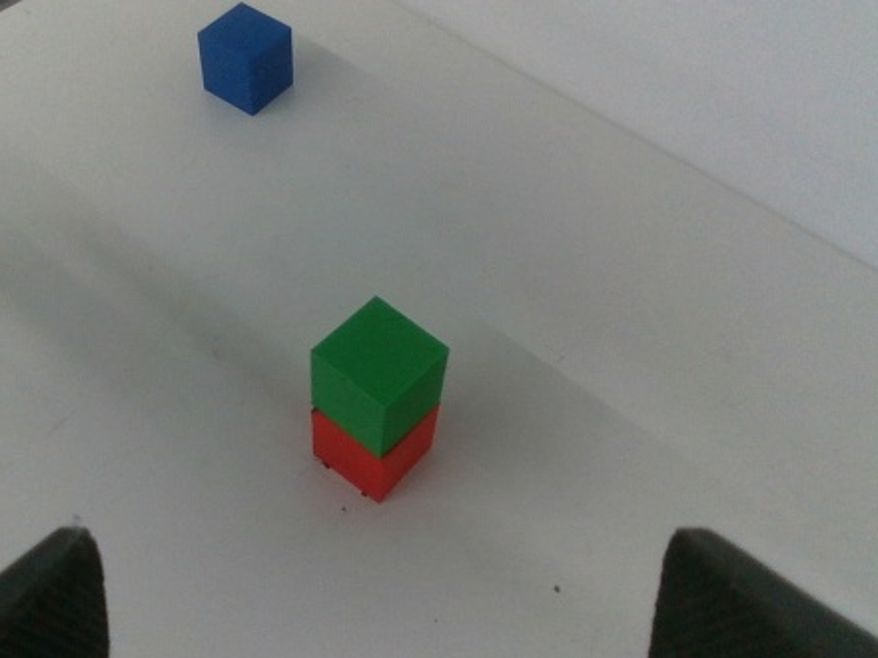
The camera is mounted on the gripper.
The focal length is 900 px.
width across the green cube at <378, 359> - 65 millimetres
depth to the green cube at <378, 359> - 432 millimetres
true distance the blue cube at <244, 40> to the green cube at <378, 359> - 323 millimetres
